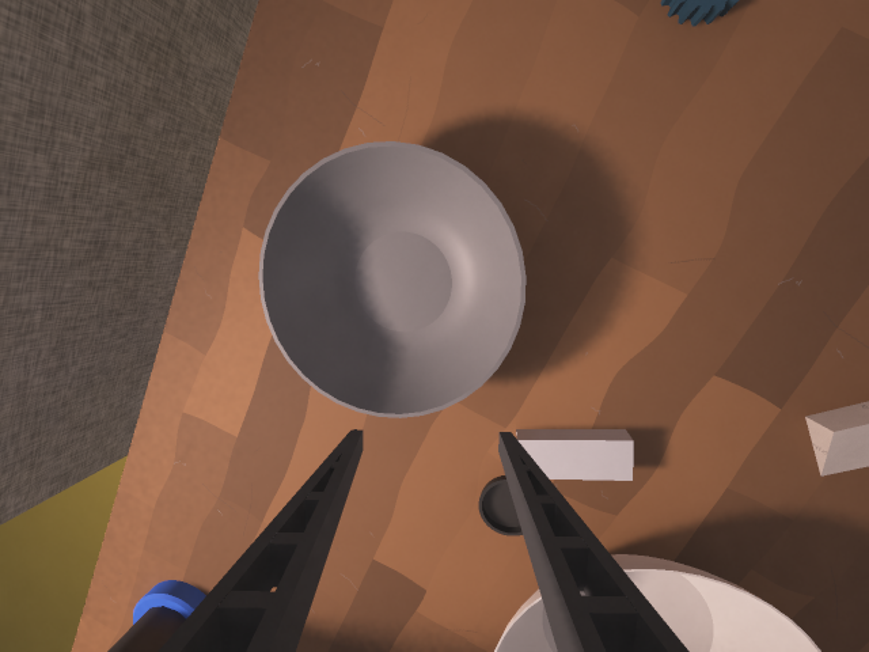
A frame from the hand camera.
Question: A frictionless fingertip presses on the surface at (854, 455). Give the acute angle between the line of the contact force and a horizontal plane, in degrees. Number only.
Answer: 63

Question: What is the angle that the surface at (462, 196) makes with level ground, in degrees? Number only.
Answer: 55

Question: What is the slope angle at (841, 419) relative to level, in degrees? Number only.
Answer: 90

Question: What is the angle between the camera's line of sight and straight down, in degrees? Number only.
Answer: 14

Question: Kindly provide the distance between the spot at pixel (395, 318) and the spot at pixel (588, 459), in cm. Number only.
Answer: 18.8

